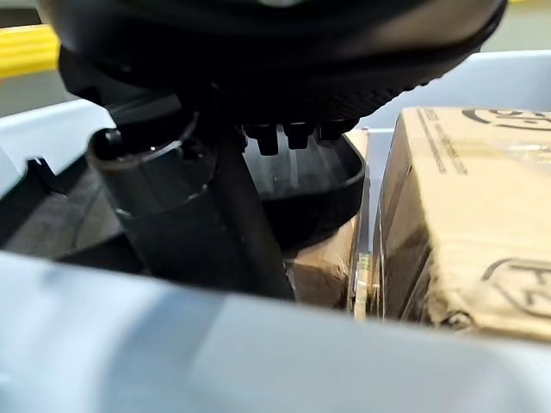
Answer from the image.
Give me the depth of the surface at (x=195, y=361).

That's 67 mm.

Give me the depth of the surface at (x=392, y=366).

That's 61 mm.

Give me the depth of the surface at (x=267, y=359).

That's 66 mm.

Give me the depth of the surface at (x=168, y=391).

That's 67 mm.

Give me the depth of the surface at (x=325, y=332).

That's 68 mm.

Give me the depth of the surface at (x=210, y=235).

That's 65 mm.

